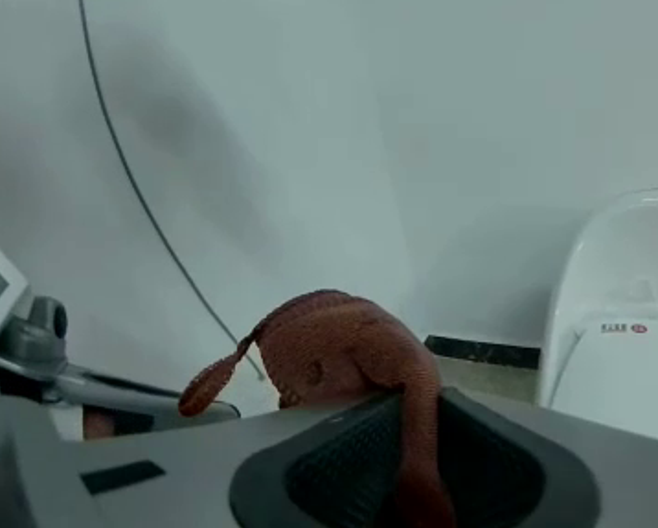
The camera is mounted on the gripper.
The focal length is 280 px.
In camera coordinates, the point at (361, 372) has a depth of 10.4 cm.
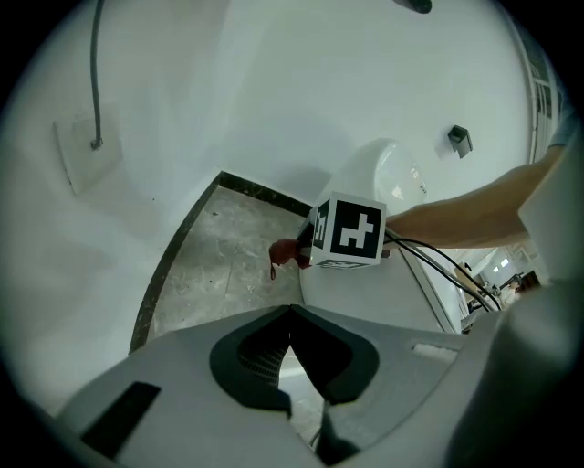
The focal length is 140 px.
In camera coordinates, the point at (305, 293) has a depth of 49.9 cm.
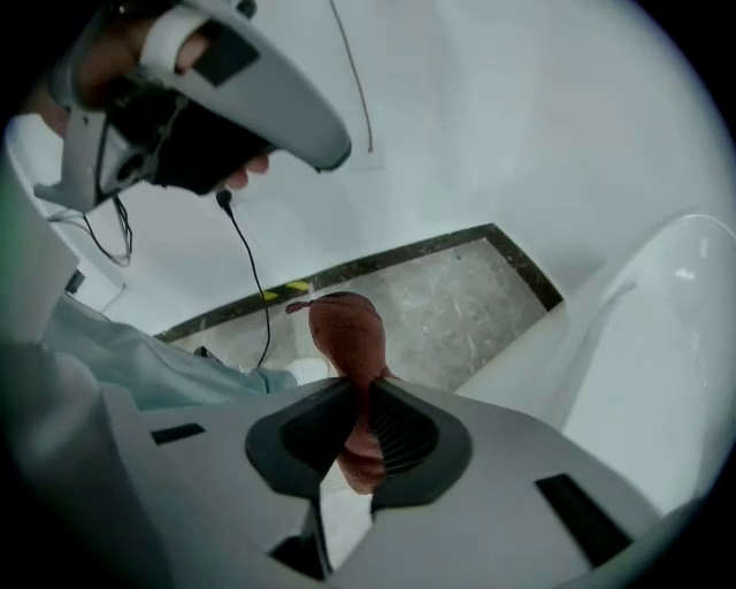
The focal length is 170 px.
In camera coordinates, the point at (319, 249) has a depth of 49.3 cm.
